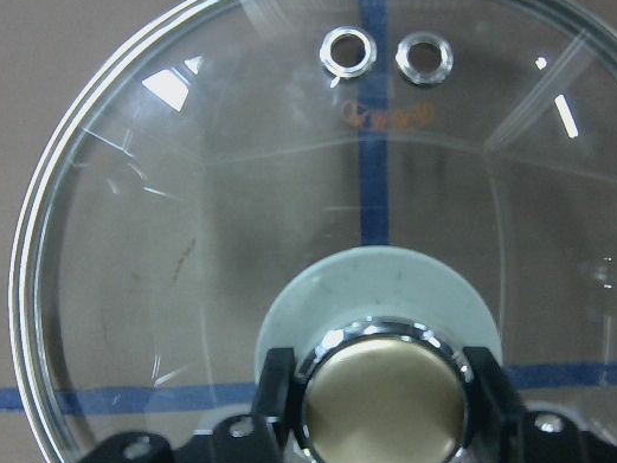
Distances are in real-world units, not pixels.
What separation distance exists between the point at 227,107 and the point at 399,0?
61 millimetres

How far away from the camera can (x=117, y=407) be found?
20.2 cm

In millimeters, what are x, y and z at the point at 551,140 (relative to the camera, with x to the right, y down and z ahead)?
(80, -30, 180)

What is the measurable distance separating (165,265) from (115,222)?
2.1 cm

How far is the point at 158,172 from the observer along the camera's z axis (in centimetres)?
18.0

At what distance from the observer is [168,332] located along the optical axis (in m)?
0.191

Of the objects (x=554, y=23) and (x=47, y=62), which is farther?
(x=47, y=62)

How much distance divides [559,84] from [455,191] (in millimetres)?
47

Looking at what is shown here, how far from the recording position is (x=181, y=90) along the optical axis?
0.577ft

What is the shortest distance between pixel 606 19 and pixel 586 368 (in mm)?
129

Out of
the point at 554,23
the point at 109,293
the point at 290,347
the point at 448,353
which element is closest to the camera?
the point at 448,353

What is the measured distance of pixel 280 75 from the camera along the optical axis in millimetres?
175

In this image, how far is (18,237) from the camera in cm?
16.2

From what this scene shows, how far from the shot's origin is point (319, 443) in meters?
0.117

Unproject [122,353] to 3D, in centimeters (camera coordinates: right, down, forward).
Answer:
(-6.3, 4.2, 19.2)

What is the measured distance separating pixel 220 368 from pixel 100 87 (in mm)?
102

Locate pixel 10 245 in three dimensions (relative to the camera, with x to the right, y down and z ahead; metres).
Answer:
(-0.108, 0.005, 0.207)

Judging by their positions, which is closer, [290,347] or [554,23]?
[290,347]

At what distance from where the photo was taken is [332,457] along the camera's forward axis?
0.117 m

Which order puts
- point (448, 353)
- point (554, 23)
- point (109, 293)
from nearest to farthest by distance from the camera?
point (448, 353) → point (554, 23) → point (109, 293)

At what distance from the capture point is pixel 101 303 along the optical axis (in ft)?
0.615

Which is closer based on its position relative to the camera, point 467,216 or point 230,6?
point 230,6

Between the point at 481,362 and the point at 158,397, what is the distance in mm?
116
